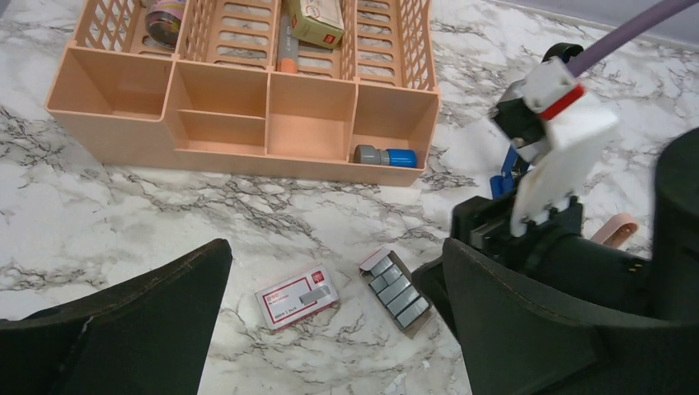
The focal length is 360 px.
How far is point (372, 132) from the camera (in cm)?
41.3
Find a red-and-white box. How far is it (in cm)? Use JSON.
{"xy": [302, 295], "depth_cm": 32.5}
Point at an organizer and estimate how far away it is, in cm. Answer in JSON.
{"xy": [190, 107], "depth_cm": 35.2}
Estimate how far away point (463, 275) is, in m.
0.123
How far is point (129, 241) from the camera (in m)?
0.326
